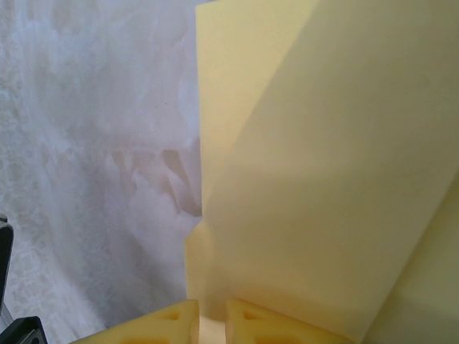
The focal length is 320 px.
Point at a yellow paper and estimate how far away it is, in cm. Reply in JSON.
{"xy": [342, 162], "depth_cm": 6.1}
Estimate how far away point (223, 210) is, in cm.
8.7
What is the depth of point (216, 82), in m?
0.082
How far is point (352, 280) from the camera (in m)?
0.065
